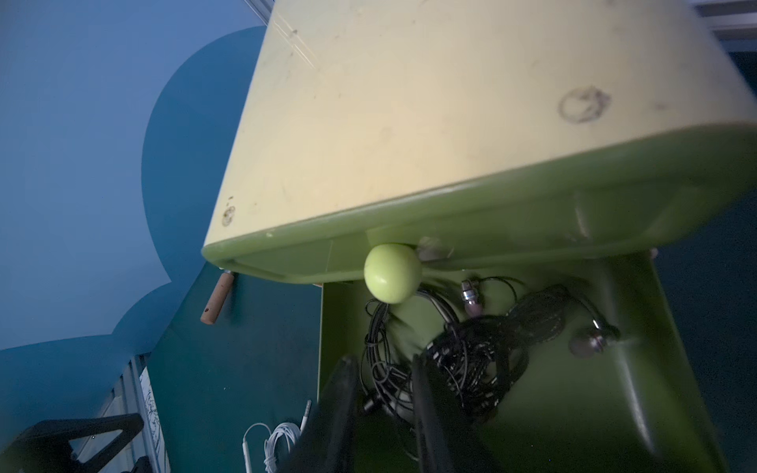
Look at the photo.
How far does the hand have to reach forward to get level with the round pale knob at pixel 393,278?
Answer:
1.8 centimeters
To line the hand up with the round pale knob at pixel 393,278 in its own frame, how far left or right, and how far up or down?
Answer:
right 0.5 centimeters, then up 2.6 centimeters
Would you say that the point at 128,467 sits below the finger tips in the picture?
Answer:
yes
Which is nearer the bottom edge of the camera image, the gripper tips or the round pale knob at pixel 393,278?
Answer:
the gripper tips
